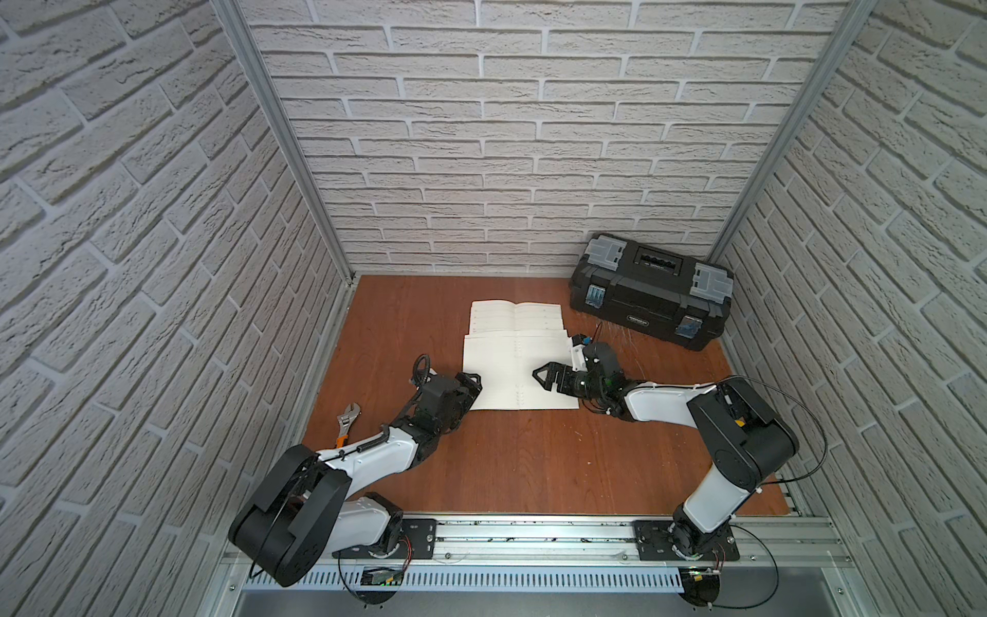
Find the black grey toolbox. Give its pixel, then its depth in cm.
(675, 299), 94.9 cm
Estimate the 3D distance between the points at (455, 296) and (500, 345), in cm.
25.7
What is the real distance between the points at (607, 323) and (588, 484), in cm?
46.7
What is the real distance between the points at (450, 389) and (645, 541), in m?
0.500
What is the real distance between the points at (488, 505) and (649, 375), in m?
0.524
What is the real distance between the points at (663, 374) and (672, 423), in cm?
41.9
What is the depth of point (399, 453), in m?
0.588
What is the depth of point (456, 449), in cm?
87.8
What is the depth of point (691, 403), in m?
0.515
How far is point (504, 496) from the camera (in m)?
0.815
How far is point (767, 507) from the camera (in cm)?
80.0
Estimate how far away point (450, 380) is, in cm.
72.5
